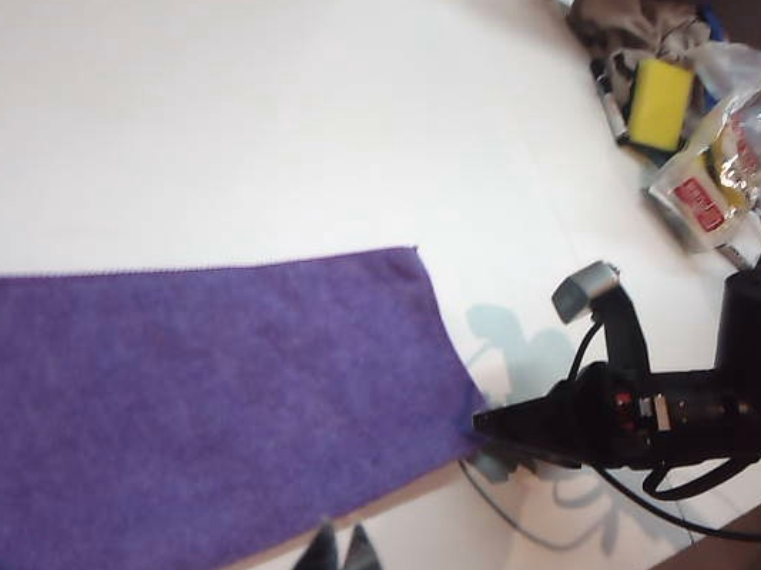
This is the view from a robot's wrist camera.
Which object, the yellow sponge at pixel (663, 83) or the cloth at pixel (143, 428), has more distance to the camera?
The yellow sponge is the farther one.
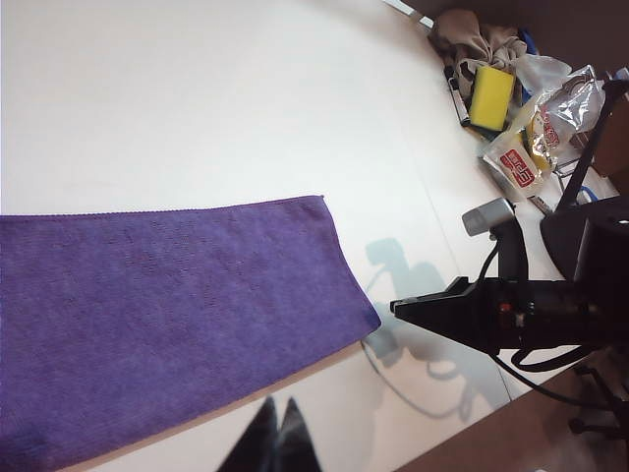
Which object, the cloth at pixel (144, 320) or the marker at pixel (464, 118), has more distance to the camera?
The marker is the farther one.
